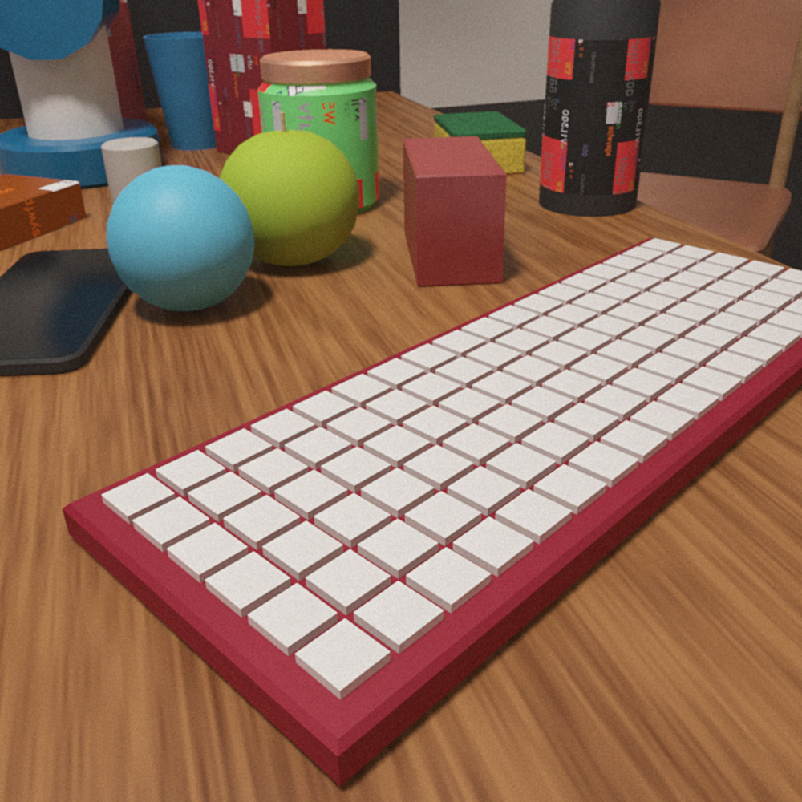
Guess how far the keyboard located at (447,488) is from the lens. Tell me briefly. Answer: The keyboard located at (447,488) sits about 10 in away.
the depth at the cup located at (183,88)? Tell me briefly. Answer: Around 29 in.
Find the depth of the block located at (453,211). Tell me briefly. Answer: I'd estimate 17 in.
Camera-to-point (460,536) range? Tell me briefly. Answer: 9 in from the camera.
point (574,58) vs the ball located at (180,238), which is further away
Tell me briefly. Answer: Point (574,58) is the more distant one.
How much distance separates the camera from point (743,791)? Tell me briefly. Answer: Point (743,791) sits about 7 in away.
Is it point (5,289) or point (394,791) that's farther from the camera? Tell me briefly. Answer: The more distant is point (5,289).
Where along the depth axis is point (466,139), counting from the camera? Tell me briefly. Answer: 19 in from the camera.
